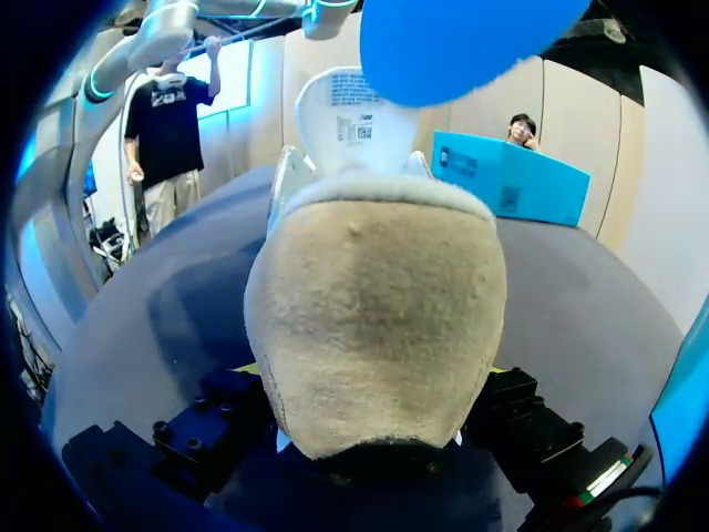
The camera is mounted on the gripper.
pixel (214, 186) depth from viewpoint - 1760 mm
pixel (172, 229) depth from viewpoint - 321 mm
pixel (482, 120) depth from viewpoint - 1416 mm
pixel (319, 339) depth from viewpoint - 52 mm
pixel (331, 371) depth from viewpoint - 52 mm
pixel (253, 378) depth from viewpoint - 71 mm
